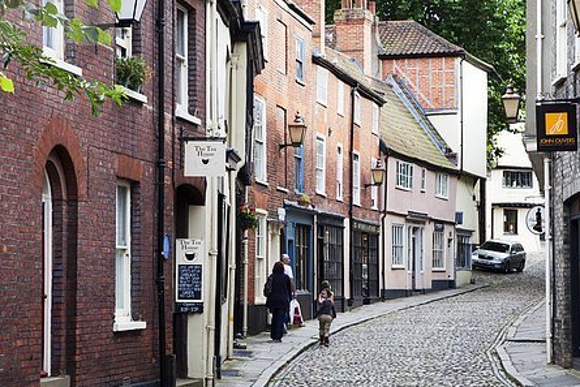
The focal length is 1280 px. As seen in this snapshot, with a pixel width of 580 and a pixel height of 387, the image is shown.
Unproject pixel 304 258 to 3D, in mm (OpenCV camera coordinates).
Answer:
(390, 1773, 34791)

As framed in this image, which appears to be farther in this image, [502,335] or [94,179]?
[502,335]

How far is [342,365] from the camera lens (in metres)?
22.5

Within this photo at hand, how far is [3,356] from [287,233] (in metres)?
20.9

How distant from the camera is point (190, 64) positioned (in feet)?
60.0

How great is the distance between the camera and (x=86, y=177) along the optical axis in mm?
14116

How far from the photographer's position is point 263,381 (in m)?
19.7

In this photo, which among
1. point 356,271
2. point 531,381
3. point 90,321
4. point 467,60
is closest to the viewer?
point 90,321

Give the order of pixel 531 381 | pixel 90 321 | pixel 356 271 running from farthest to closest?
pixel 356 271 → pixel 531 381 → pixel 90 321

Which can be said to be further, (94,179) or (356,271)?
(356,271)

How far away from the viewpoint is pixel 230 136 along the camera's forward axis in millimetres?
23174

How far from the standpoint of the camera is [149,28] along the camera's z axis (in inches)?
640

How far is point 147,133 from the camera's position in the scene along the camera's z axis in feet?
52.8

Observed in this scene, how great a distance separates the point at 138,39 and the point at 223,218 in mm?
5855

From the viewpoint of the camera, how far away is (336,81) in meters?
38.3

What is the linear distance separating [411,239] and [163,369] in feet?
108

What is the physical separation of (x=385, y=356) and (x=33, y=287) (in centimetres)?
1229

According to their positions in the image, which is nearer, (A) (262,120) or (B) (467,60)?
(A) (262,120)

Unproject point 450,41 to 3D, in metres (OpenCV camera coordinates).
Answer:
(6.75, -6.42, 53.90)

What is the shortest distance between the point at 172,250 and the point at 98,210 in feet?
9.47

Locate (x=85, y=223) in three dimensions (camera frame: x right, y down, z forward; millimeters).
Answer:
(-2248, 330, 14094)

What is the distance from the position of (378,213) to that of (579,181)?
81.4 ft

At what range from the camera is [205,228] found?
18.5 metres
